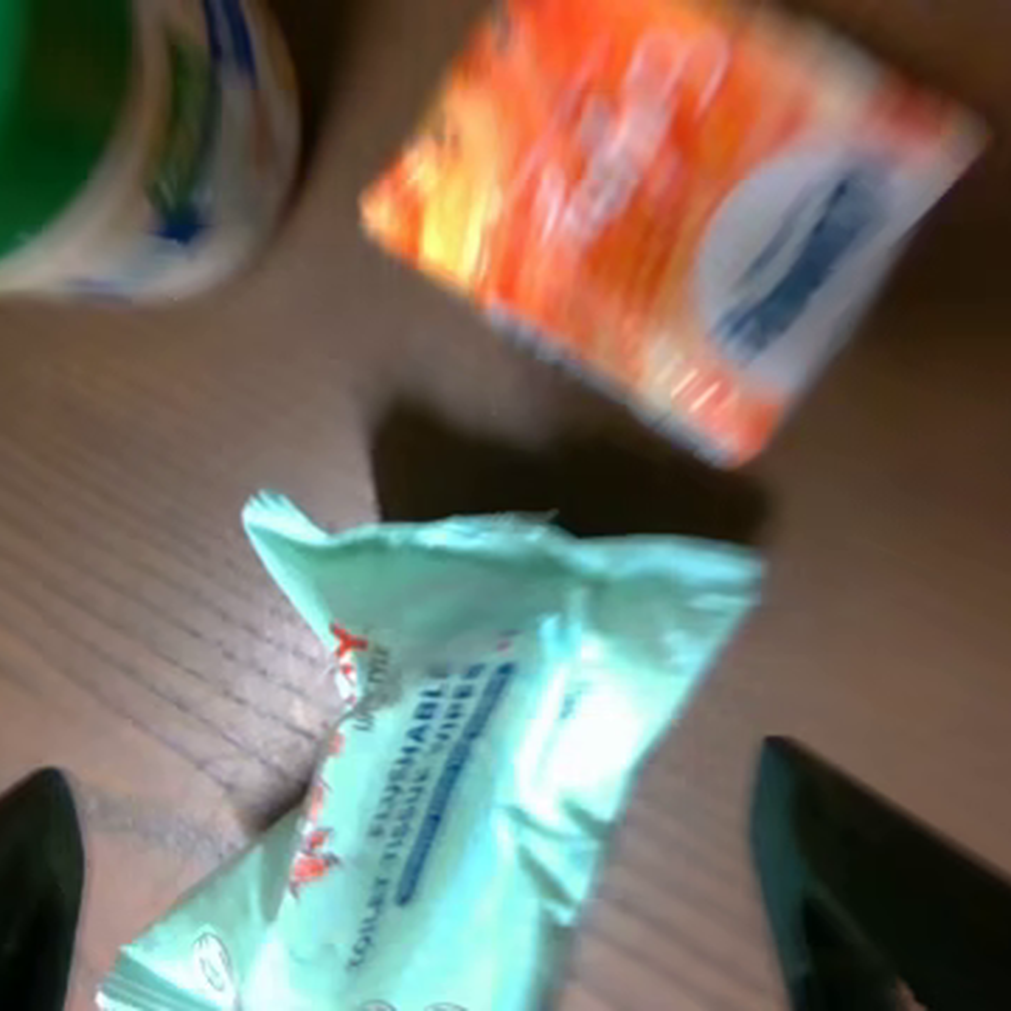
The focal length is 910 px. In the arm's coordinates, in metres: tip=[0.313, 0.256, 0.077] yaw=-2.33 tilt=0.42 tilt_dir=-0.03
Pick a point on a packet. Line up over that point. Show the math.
Packet: at (523, 641)
Going straight down, the gripper lands at: (483, 690)
Error right in the picture: about 0.005 m
Error up in the picture: about 0.006 m
Picture right, in the arm's axes = (cos(yaw), sin(yaw)) = (cos(-2.33), sin(-2.33)) = (-0.688, -0.725)
Picture up, in the arm's axes = (-sin(yaw), cos(yaw)) = (0.725, -0.688)
Move = error right * picture right + error up * picture up = 0.005 * (-0.688, -0.725) + 0.006 * (0.725, -0.688) = (0.001, -0.008) m
New position = tip + move = (0.313, 0.256) + (0.001, -0.008) = (0.314, 0.248) m
Distance to move = sqrt(0.001^2 + (-0.008)^2) = 0.008 m
Lined up before moving (within 0.02 m)? 0.008 < 0.02, so yes
